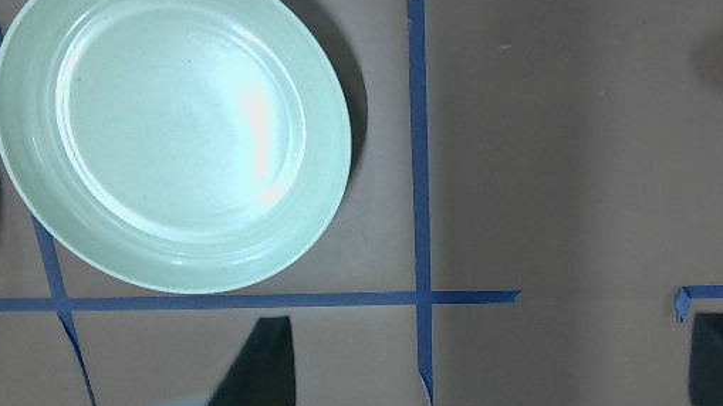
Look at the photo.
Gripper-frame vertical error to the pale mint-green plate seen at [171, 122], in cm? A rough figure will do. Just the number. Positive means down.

-2

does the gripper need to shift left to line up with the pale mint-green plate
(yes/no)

Yes

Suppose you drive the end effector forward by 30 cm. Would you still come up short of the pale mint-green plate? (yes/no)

No

